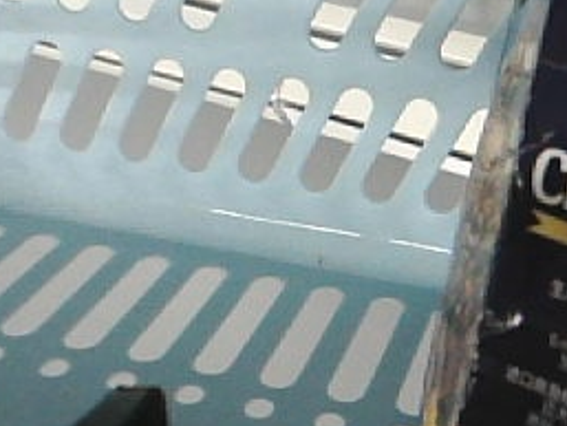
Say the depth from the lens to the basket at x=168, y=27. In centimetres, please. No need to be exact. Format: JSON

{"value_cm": 30}

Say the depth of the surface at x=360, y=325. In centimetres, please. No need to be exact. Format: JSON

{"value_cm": 28}

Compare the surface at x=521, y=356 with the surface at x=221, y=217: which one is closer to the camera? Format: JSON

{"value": "surface at x=521, y=356"}

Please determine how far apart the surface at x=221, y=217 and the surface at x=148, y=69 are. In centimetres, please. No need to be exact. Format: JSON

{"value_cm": 4}

